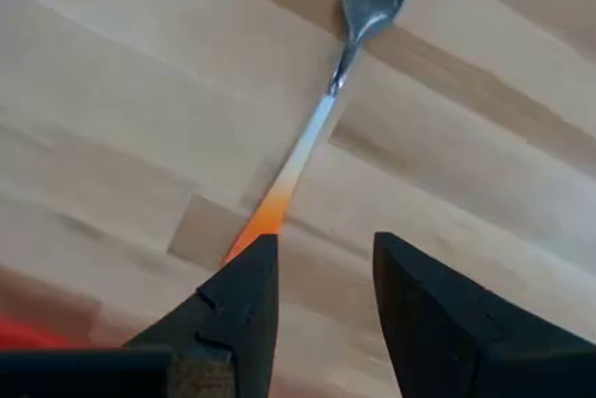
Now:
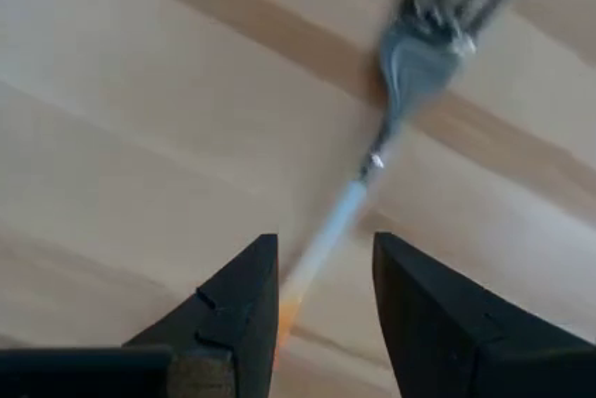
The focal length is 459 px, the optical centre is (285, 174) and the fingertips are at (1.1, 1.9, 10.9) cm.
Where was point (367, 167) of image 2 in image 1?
[334, 83]
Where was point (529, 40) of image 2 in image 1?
out of view
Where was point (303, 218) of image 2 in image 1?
[289, 125]
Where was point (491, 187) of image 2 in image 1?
[437, 104]
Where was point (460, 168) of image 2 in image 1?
[407, 86]
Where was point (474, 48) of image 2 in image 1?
out of view
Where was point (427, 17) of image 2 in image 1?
out of view
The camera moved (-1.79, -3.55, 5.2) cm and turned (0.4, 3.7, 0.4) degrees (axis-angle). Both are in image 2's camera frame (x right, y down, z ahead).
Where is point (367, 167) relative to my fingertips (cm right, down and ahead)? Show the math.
Match in image 1: (334, 83)
Lens distortion: small
With the camera's turn undone = (334, 83) rotated by (-0.4, -3.7, -0.4) degrees = (304, 87)
Shift in y = 87 - 167 = -80 px
Pixels from centre = 87 - 174 = -87 px
Depth = (focal length · move down - pixels from centre · move ahead) / shift = (459 · (-3.55) - (-87) · 5.2) / (-80) = (-1629.45 - (-452.4)) / (-80) = -1177.05 / (-80) = 14.7 cm
Right of the camera = (x - centre x) · depth / focal length = (367 - 285) · 14.7 / 459 = 2.6 cm
Down from the camera = (y - centre y) · depth / focal length = (167 - 174) · 14.7 / 459 = -0.2 cm
From the fingertips = (right, down, depth) - fingertips = (2.6, -0.2, 14.7) - (1.1, 1.9, 10.9) = (1.5, -2.1, 3.8) cm
Would closing now pinch that exact spot? no
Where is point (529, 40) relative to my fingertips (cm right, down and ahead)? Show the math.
Match in image 1: out of view, so can't triangulate
Depth ≈ 13.9 cm
Right of the camera = (x - centre x) · depth / focal length = (529 - 285) · 13.9 / 459 = 7.4 cm
Down from the camera = (y - centre y) · depth / focal length = (40 - 174) · 13.9 / 459 = -4.1 cm
From the fingertips = (right, down, depth) - fingertips = (7.4, -4.1, 13.9) - (1.1, 1.9, 10.9) = (6.3, -6.0, 3.0) cm
Would closing now pinch that exact spot? no
